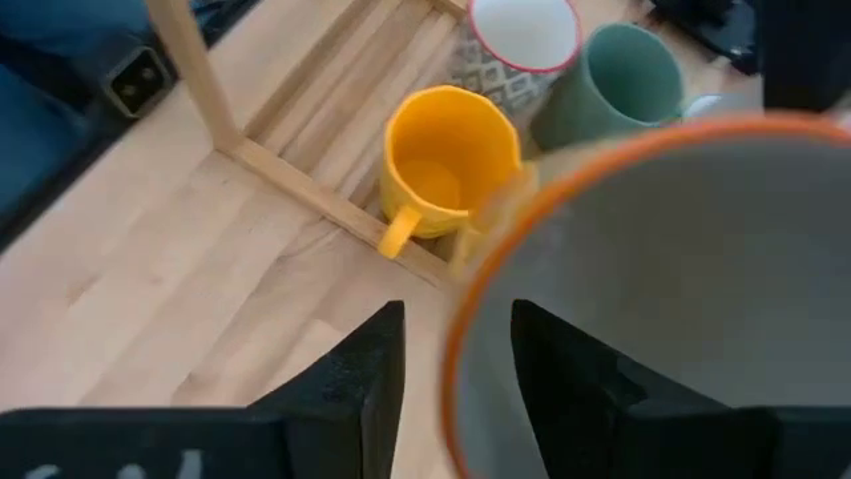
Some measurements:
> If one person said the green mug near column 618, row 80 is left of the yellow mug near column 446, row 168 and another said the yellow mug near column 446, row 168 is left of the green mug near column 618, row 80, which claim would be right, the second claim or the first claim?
the second claim
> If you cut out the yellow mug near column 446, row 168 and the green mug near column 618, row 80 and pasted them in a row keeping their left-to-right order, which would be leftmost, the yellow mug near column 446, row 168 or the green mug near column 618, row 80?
the yellow mug
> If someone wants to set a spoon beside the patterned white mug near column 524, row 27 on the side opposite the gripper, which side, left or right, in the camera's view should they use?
right
